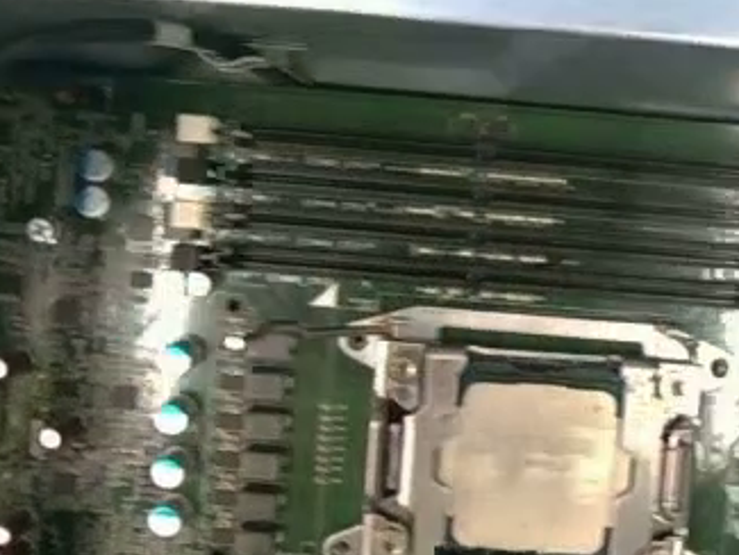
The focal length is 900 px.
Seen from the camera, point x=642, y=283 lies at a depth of 9.1 inches.
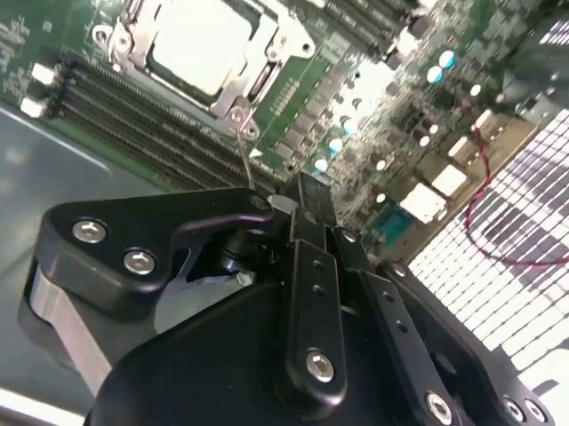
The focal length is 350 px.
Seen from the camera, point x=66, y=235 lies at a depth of 2.6 inches.
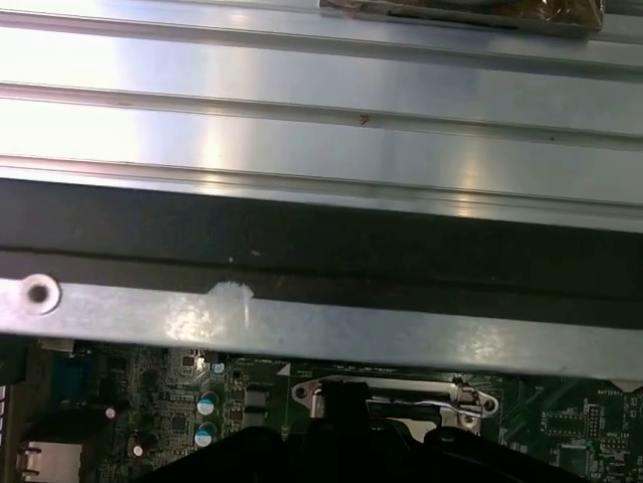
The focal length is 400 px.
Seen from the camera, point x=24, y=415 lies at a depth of 6.6 inches.
